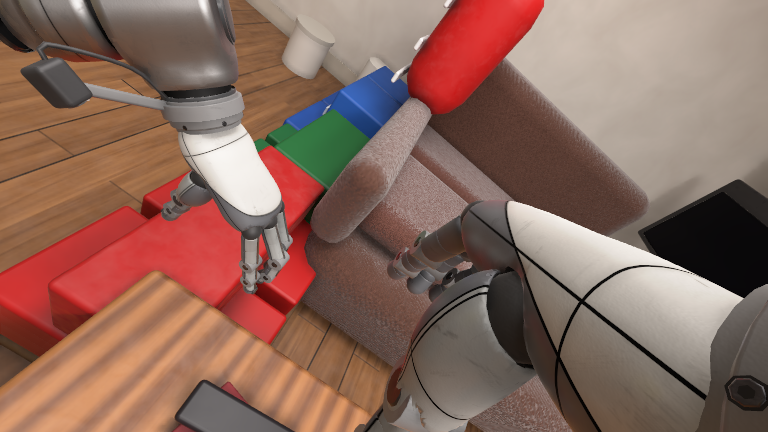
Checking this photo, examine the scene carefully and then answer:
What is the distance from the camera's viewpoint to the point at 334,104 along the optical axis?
146.5 cm

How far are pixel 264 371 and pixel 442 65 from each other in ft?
3.688

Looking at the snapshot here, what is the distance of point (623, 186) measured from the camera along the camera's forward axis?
1.602 metres

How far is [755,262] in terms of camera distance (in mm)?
1543

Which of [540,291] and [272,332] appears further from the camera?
[272,332]

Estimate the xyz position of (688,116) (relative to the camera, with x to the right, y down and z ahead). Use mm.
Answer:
(1995, -652, 2047)

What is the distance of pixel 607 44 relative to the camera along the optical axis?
1.968 metres

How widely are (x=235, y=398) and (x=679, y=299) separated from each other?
58.4 cm

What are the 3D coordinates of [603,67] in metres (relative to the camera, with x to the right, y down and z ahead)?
(1.430, -0.967, 2.035)

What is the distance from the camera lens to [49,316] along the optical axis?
0.597 m

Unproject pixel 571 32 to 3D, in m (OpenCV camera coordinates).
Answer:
(1.192, -1.166, 1.986)

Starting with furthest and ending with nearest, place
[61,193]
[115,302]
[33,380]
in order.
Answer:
[61,193]
[115,302]
[33,380]

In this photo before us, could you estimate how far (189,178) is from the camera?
28.1 cm

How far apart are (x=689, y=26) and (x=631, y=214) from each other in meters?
1.208

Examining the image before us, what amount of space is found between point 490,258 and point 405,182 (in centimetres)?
109.3

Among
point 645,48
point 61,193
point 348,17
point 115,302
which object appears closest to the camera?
point 115,302

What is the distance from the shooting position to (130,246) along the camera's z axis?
58.3cm

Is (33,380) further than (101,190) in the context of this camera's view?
No

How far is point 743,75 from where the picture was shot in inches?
73.50

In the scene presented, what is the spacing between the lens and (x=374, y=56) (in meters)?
2.395

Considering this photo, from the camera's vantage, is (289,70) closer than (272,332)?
No

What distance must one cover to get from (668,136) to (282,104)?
2.576m

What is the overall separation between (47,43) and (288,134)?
1207 mm
